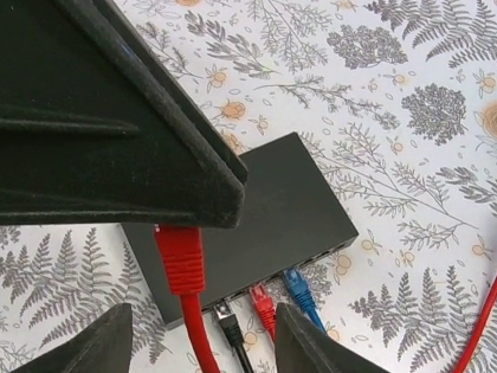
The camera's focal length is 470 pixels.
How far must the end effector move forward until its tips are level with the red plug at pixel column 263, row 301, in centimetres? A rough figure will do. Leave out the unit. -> 11
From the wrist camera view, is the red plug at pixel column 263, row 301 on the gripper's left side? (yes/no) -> no
